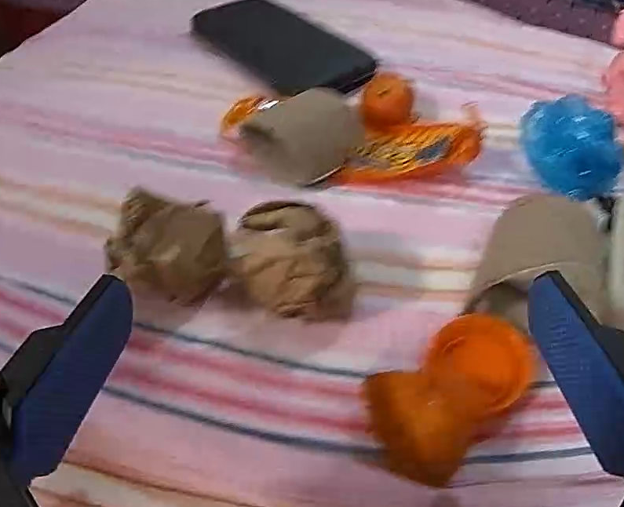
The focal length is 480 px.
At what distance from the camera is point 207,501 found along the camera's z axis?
0.136 metres

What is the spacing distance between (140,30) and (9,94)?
0.136 meters

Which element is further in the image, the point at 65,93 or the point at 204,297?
the point at 65,93

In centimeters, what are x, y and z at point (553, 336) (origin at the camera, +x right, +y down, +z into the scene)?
(5.4, 2.1, 10.0)

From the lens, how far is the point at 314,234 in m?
0.177

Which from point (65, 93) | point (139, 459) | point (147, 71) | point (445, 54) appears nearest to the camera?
point (139, 459)

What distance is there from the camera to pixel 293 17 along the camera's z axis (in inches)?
14.15

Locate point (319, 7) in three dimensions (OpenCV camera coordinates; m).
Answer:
(0.006, -0.219, 0.395)

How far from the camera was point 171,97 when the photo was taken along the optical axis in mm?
297

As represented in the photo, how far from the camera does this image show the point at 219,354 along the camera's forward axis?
175mm

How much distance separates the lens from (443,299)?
200 millimetres

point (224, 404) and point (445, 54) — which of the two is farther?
point (445, 54)

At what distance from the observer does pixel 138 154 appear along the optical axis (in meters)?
0.254

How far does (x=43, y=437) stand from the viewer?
0.234 feet

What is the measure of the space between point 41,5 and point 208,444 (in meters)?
1.138

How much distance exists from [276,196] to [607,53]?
37.7 cm

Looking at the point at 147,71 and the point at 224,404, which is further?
the point at 147,71

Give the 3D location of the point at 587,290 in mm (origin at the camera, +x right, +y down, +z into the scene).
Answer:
(100, 18, 159)

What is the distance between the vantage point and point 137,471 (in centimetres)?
14.0

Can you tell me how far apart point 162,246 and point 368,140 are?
0.156m

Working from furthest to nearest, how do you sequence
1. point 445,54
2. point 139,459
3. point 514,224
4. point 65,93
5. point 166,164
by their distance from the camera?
point 445,54, point 65,93, point 166,164, point 514,224, point 139,459

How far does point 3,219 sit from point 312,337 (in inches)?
6.35

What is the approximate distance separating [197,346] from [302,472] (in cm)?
6.1
